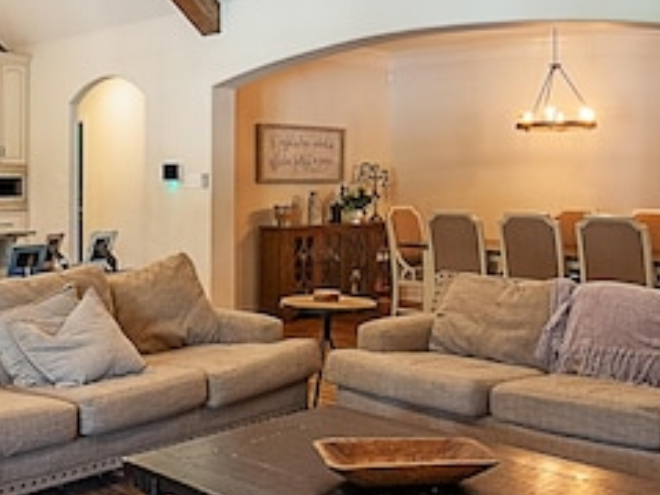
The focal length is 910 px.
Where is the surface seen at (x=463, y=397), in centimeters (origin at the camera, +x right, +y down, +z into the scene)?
(57, 66, 433)

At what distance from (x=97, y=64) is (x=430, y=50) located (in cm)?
399

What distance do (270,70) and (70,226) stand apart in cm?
304

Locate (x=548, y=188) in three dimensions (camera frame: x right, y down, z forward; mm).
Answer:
(2239, -651, 10186)

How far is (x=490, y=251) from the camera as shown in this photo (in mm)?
7172

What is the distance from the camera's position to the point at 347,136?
10457mm

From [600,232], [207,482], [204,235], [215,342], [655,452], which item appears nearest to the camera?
[207,482]

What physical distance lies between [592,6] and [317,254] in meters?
4.29

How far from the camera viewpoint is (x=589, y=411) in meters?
4.01

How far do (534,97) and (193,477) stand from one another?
813 cm

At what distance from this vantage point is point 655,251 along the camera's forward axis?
7097 millimetres

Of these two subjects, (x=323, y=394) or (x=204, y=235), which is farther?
(x=204, y=235)

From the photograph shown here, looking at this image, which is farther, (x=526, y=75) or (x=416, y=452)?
(x=526, y=75)

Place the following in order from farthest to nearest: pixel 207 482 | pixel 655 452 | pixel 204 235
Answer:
pixel 204 235 → pixel 655 452 → pixel 207 482

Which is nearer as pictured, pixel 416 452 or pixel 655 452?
pixel 416 452

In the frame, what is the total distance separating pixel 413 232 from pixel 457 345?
3366mm

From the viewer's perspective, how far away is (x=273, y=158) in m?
9.37

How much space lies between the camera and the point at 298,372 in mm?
4812

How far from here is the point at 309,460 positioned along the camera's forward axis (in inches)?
117

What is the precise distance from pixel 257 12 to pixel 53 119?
3033 mm

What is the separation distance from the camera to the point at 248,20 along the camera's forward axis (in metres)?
7.16

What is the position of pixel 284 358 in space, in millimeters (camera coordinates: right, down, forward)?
(-249, 559, 4719)

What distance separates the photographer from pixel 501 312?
488cm
